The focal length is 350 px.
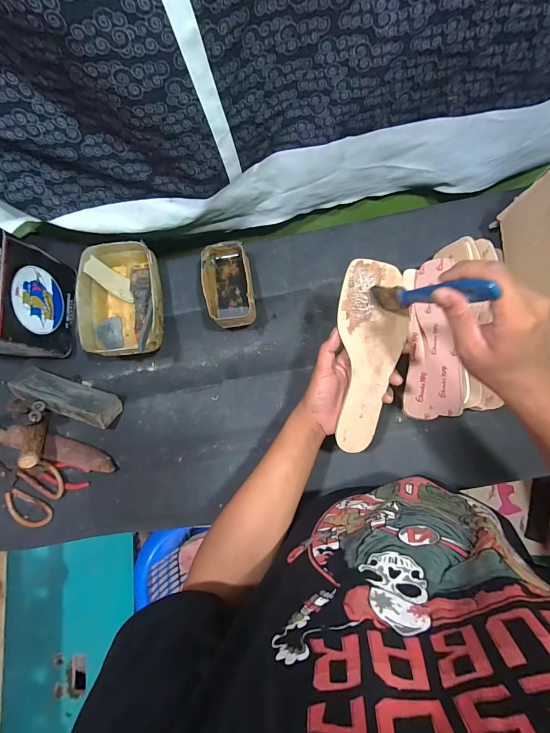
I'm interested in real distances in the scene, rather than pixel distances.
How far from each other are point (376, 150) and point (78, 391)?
75.0 centimetres

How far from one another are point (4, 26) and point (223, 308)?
41.1 cm

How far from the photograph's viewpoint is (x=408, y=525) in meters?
0.338

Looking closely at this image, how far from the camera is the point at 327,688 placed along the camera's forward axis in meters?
0.195

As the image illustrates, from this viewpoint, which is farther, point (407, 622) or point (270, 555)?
point (270, 555)

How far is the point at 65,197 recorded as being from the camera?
0.673 metres

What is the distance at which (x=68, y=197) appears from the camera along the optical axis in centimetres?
67.4

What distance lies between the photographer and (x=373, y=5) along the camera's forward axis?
17.85 inches

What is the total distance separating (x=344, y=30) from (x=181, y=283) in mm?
435

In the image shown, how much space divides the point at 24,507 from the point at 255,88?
78.1cm

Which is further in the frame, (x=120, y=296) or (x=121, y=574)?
(x=121, y=574)

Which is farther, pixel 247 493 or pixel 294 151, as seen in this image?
pixel 294 151

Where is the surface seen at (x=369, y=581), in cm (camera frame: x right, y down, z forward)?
(7.3, 16.5, 27.0)

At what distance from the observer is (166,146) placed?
1.806 ft

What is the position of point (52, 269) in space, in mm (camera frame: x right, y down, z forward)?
(-369, -161, 582)

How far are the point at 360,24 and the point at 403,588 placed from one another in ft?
2.186

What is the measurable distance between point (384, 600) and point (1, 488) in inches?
25.93

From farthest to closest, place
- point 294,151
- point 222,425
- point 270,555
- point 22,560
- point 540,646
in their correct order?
point 22,560
point 294,151
point 222,425
point 270,555
point 540,646

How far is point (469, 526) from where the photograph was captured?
334mm

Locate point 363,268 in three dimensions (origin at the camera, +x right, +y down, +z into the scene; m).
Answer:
(0.107, -0.118, 0.424)

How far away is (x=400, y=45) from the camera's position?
19.92 inches

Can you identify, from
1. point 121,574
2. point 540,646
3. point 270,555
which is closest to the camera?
point 540,646

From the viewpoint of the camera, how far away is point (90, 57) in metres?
0.410
